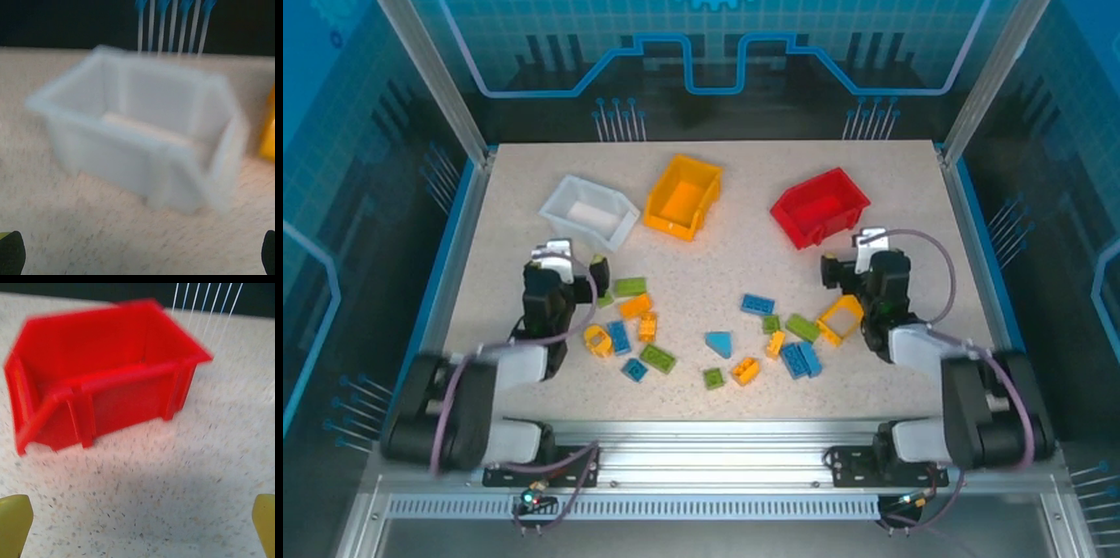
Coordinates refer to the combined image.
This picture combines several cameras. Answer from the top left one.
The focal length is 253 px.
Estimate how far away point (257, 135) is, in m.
0.303
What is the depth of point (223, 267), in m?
0.191
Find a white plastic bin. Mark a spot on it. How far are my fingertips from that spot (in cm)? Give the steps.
Where the fingertips would meet: at (143, 247), depth ≈ 9.3 cm
White plastic bin: at (140, 138), depth ≈ 17.8 cm
Ahead = object depth − fingertip depth = 17.8 − 9.3 = 8.5 cm
Right of the fingertips ≈ -0.1 cm
Down from the fingertips ≈ -4.6 cm
Distance = √(ahead² + right² + down²) = √(8.5² + (-0.1)² + (-4.6)²) = 9.7 cm
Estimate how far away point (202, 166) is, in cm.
26.5
